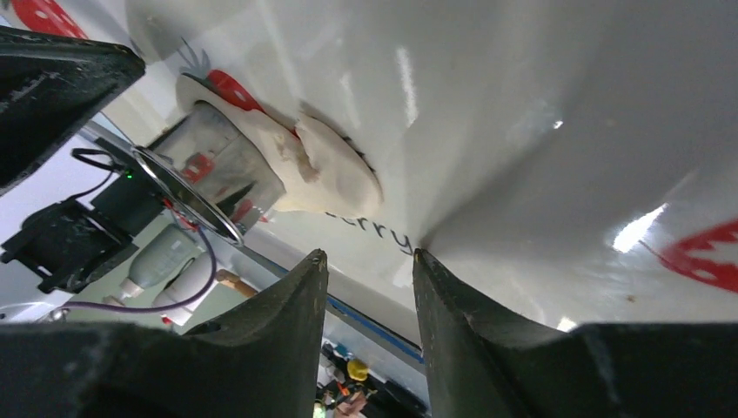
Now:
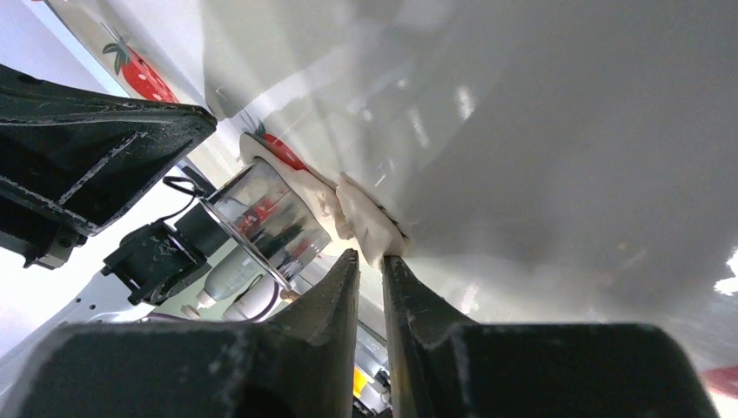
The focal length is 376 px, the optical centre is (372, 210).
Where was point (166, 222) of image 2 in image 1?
[79, 200]
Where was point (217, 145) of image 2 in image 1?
[143, 103]
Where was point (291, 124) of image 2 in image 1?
[246, 50]
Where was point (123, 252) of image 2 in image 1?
[26, 235]
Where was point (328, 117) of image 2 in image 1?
[294, 33]
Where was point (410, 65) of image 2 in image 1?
out of view
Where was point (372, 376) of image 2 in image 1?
hidden
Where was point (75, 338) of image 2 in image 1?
on the gripper
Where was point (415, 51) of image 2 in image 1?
out of view
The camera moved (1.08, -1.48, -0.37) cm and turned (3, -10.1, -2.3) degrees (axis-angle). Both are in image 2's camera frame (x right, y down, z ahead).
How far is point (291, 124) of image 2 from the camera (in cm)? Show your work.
Same point in image 1: (246, 50)
Lens distortion: small
With the camera's turn undone = (246, 50) rotated by (-3, 10.1, 2.3) degrees = (324, 75)
Disparity in y = 75 − 124 = -49 px
Pixels from centre = 75 − 210 = -135 px
Depth = (focal length × move down − pixels from centre × move ahead) / disparity = (376 × (-1.48) − (-135) × (-0.37)) / (-49) = (-556.48 − 49.95) / (-49) = -606.43 / (-49) = 12.4 cm
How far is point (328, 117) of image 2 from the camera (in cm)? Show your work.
Same point in image 1: (294, 33)
Lens distortion: small
With the camera's turn undone = (294, 33) rotated by (-3, 10.1, 2.3) degrees = (369, 58)
Disparity in y = 58 − 117 = -59 px
Pixels from centre = 58 − 210 = -152 px
Depth = (focal length × move down − pixels from centre × move ahead) / disparity = (376 × (-1.48) − (-152) × (-0.37)) / (-59) = (-556.48 − 56.24) / (-59) = -612.72 / (-59) = 10.4 cm
